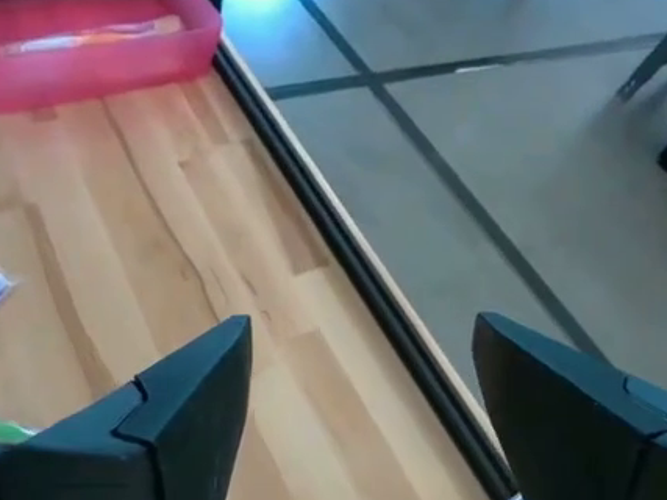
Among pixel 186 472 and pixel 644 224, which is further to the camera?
pixel 644 224

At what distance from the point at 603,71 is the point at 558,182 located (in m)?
1.07

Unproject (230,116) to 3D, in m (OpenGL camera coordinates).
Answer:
(-0.114, 0.148, -0.562)

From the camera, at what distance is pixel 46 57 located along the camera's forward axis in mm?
461

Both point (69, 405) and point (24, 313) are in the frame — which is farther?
point (24, 313)

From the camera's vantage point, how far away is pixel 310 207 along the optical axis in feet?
1.68

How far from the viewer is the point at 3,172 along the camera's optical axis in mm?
444

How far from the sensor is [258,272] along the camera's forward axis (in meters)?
0.46

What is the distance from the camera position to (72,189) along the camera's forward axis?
1.491 ft

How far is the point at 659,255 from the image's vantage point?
2.02 m

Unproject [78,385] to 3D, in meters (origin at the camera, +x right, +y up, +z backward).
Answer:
(-0.185, -0.098, -0.364)

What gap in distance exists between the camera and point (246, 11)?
2.18 metres

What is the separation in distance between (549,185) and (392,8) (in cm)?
117.9

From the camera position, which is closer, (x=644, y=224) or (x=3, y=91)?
(x=3, y=91)

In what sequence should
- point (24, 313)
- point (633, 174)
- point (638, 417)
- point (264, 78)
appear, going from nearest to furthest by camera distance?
point (638, 417) → point (24, 313) → point (264, 78) → point (633, 174)

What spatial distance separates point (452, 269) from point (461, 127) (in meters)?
0.74

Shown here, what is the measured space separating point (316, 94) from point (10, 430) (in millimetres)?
1810

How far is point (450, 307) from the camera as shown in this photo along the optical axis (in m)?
1.59

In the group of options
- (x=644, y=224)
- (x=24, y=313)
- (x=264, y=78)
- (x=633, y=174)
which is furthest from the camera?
(x=633, y=174)

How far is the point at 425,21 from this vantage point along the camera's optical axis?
252.9cm

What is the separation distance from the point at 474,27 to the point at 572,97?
614 mm

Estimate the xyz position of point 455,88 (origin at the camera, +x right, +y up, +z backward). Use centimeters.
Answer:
(54.3, 72.2, -227.9)

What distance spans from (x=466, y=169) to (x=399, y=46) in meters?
0.75
